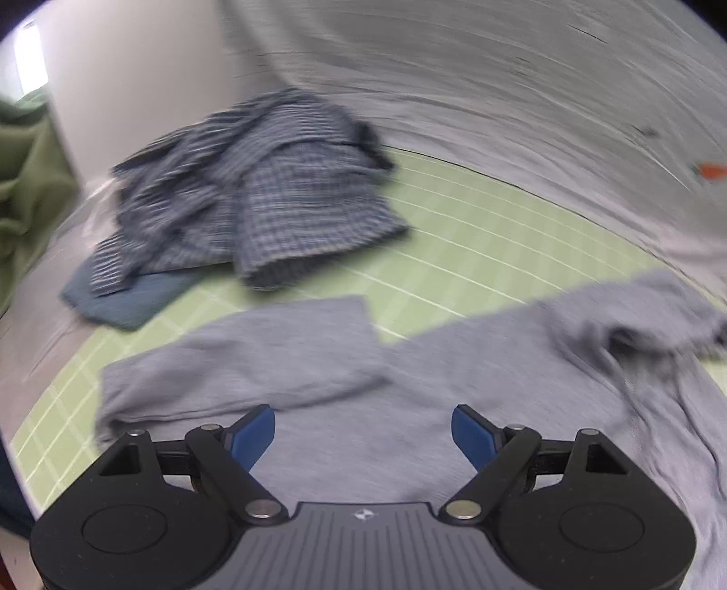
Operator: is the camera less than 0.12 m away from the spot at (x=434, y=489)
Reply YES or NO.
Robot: NO
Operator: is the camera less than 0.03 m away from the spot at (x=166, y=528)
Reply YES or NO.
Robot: NO
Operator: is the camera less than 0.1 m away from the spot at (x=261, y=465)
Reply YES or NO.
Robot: NO
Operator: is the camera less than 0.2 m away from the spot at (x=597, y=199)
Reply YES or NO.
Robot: NO
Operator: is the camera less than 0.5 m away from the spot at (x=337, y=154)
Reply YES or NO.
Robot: YES
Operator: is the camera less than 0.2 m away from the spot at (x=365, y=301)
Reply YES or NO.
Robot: NO
